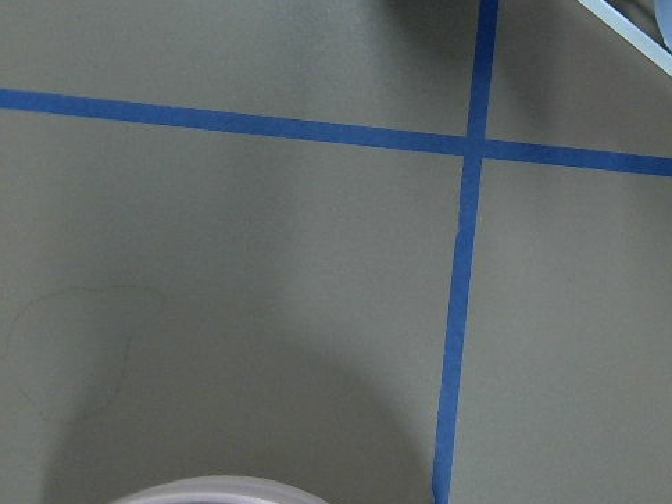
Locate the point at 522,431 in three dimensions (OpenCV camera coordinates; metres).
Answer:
(0.100, 0.096, 0.339)

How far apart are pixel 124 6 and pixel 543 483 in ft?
1.10

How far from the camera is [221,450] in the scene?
342 mm

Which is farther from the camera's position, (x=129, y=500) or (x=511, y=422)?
(x=511, y=422)

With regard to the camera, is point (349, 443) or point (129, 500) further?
point (349, 443)

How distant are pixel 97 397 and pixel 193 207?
0.11 metres

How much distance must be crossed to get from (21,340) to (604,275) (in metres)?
0.31

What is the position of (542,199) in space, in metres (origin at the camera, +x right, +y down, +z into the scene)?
(0.110, -0.028, 0.335)

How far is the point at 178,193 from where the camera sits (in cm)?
33.9

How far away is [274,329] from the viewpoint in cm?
34.0

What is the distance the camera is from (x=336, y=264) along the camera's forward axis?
33.9 centimetres

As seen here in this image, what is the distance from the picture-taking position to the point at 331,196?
0.34 metres

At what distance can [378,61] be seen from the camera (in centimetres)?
33.5

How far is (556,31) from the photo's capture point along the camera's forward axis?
0.33m

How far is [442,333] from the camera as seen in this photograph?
339 millimetres

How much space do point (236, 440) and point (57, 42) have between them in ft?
0.74

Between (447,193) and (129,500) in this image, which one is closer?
(129,500)

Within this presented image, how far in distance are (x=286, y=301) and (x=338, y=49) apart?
135 mm

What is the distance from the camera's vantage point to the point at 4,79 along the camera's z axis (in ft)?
1.11

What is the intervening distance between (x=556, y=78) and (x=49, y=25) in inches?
10.43

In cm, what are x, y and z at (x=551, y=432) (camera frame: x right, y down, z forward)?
(11.6, 9.7, 33.9)
